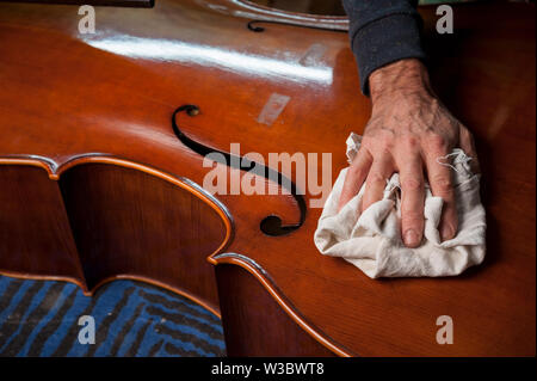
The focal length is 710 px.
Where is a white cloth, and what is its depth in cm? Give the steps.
Position in the image: (386, 222)
Edges: (315, 231), (485, 225)
Span in the image = √((485 - 315)² + (231 - 225)²) = 170 px
Real span ≈ 18.0 cm
Depth = focal length × real span / span in the image = 710 × 18.0 / 170 = 75.2 cm
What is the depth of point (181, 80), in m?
1.03
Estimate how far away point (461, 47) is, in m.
1.11
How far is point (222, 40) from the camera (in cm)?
110.2
